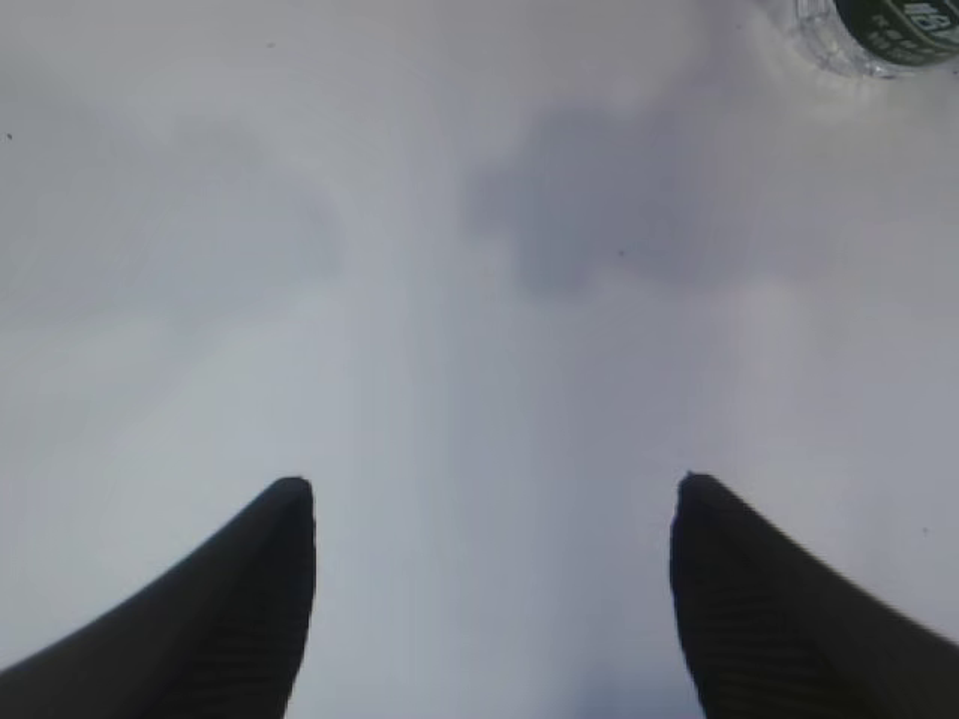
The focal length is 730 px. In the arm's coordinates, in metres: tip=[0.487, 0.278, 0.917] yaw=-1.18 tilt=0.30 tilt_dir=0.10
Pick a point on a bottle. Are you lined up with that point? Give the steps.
Bottle: at (874, 38)
Spot straight below the gripper: (452, 392)
Error right in the image ≈ 0.127 m
Error up in the image ≈ 0.115 m
Image right, in the arm's axes = (cos(yaw), sin(yaw)) = (cos(-1.18), sin(-1.18)) = (0.381, -0.925)
Image up, in the arm's axes = (-sin(yaw), cos(yaw)) = (0.925, 0.381)
Move = error right * image right + error up * image up = 0.127 * (0.381, -0.925) + 0.115 * (0.925, 0.381) = (0.155, -0.074) m
Goal = tip + move = (0.487, 0.278) + (0.155, -0.074) = (0.642, 0.204) m
Distance to move = sqrt(0.155^2 + (-0.074)^2) = 0.172 m
Lined up (within 0.02 m)? 0.172 >= 0.02, so no
